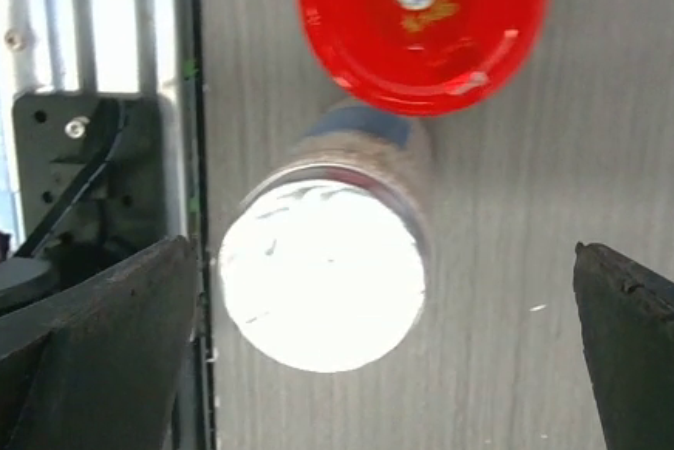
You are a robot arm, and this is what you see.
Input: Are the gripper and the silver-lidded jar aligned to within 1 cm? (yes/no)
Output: no
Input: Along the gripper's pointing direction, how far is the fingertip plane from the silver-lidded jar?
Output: 1.6 cm
